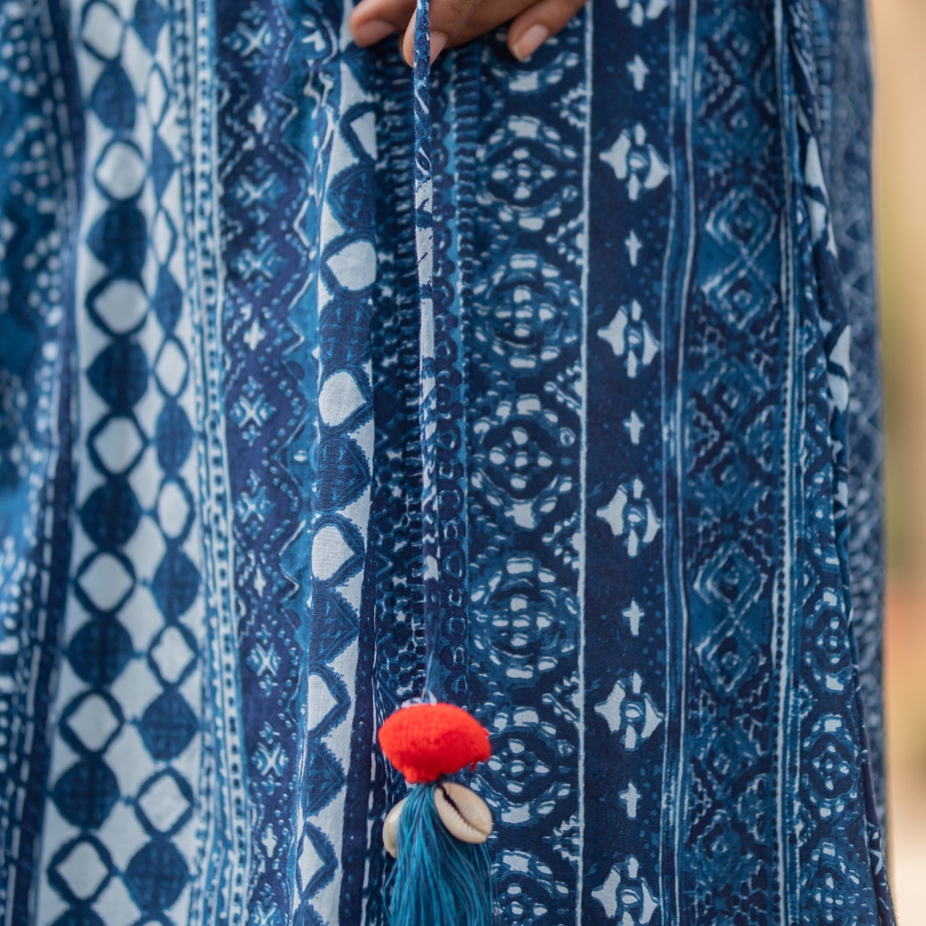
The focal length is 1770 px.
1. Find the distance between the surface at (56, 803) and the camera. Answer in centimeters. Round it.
59 centimetres
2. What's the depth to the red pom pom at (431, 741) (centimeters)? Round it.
48 centimetres
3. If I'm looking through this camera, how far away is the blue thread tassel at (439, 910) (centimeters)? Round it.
48 centimetres
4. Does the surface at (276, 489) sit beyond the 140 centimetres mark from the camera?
No
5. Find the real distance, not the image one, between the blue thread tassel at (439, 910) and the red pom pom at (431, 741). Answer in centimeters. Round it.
5 centimetres
